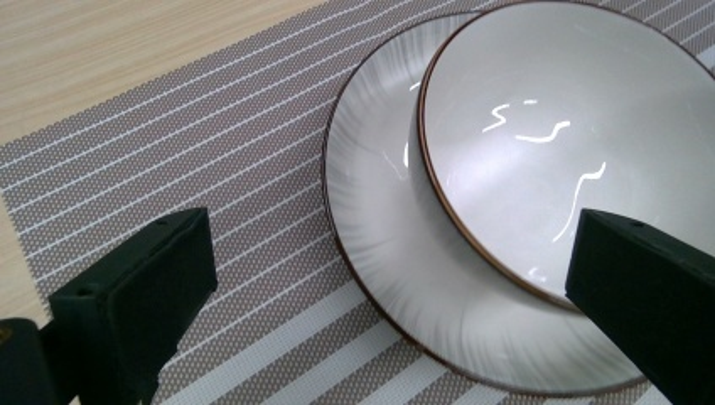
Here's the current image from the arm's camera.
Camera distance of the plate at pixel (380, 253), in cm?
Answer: 16.4 centimeters.
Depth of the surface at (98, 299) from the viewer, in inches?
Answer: 2.2 inches.
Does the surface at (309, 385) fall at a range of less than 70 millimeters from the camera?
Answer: No.
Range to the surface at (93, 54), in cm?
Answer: 20.7 centimeters.
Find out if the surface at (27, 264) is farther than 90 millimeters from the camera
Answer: Yes.
